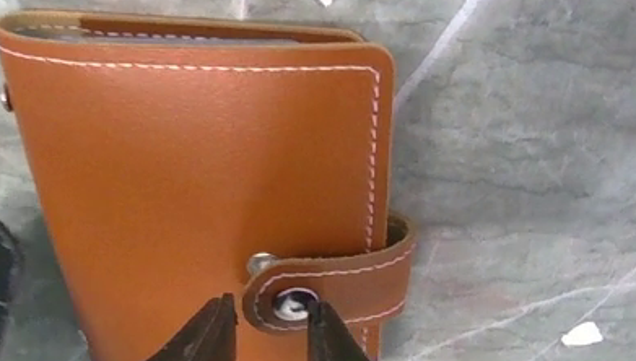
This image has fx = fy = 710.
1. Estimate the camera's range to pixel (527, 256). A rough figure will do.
0.17 metres
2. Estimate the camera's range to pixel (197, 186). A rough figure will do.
0.14 metres
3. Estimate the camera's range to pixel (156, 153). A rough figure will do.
0.14 metres
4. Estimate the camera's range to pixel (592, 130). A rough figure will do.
0.15 metres
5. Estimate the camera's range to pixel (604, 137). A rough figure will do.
0.15 metres
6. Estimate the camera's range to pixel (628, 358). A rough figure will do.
0.18 metres
